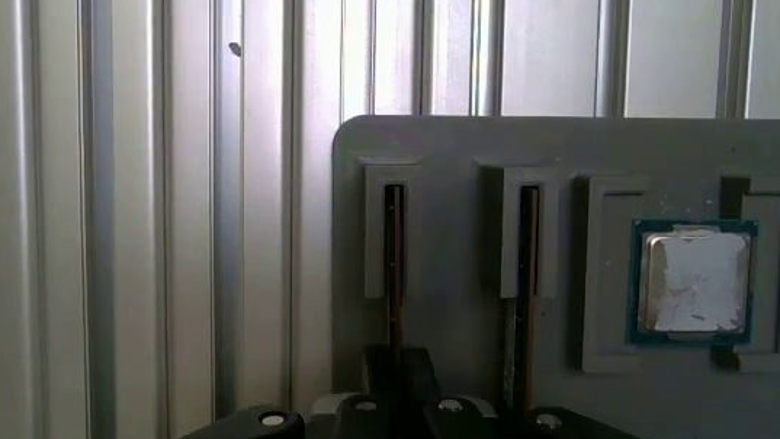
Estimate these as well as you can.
Operator: Width across the square silver processor chip, please. I need it in centimetres. Round it. Say it as you would aloud.
Robot: three centimetres
Operator: At what distance from the camera does the square silver processor chip appear, in centimetres? Round it. Say it as you would aloud.
Robot: sixteen centimetres
